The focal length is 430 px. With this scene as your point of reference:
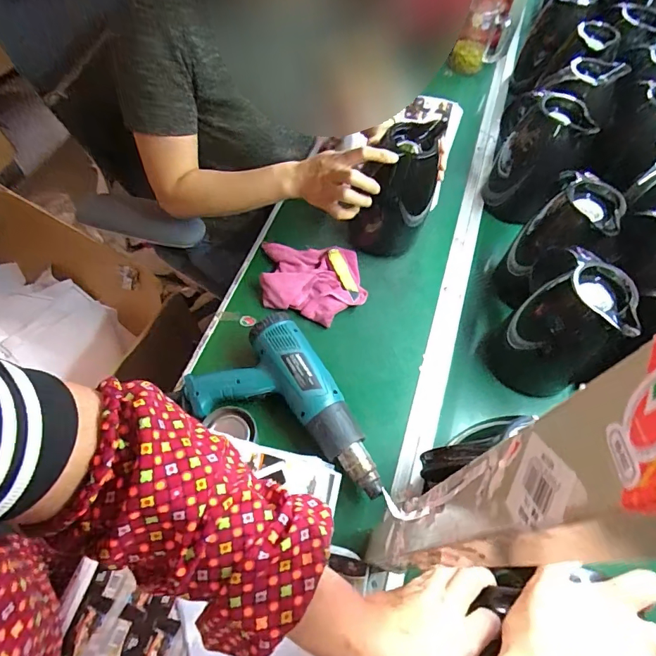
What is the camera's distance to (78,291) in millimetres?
1266

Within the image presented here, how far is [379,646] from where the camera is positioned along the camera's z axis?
305mm

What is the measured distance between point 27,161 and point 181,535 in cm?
192.7

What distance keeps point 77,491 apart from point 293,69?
553mm

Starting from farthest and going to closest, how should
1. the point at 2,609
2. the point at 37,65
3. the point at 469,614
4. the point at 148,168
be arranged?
the point at 37,65
the point at 148,168
the point at 469,614
the point at 2,609

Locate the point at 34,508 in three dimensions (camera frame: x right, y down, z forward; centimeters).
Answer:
(-16.7, 10.2, 24.6)

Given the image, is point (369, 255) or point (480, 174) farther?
point (480, 174)

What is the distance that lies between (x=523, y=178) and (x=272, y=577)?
0.780 metres

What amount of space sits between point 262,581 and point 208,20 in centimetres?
58.1

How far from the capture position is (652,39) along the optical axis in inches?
32.25

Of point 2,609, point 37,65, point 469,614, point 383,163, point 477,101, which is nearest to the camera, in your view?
point 2,609

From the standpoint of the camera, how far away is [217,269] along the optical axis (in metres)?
0.981

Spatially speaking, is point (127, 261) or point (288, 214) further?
point (127, 261)

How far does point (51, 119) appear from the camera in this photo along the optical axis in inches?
57.83

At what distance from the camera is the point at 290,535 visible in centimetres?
29.5

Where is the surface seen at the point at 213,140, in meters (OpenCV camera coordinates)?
(-0.200, -0.328, 0.760)

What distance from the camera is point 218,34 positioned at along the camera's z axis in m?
0.538

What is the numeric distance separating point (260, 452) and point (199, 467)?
0.263 meters

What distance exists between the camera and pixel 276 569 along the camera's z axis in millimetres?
287

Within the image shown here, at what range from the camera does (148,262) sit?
3.799 feet

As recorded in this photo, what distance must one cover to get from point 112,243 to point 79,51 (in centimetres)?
53.1

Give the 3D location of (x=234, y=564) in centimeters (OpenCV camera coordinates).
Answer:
(-6.1, 15.4, 28.3)

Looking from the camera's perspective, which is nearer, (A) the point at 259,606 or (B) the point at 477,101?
(A) the point at 259,606
